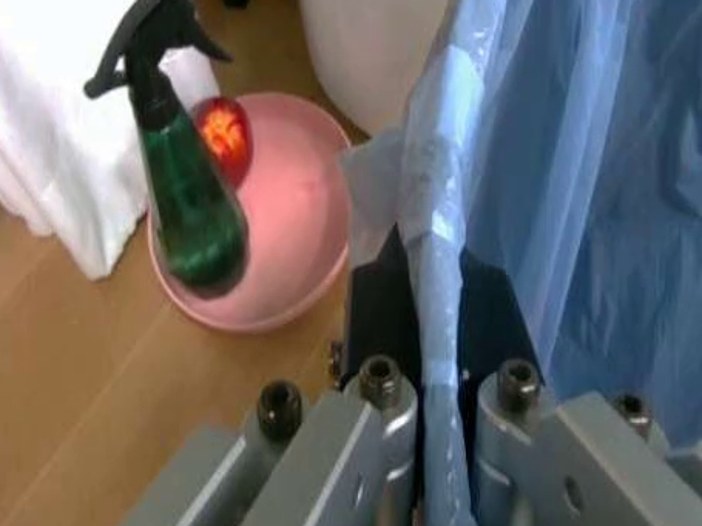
Between the surface at (276, 270) and the green spray bottle at pixel (184, 175), the one that lies farther from the camera is the surface at (276, 270).
Between the surface at (170, 57) and the surface at (591, 509), the one that lies farther from the camera is the surface at (170, 57).
Between the surface at (170, 218) and the surface at (471, 16), the one that lies farther from the camera is the surface at (170, 218).
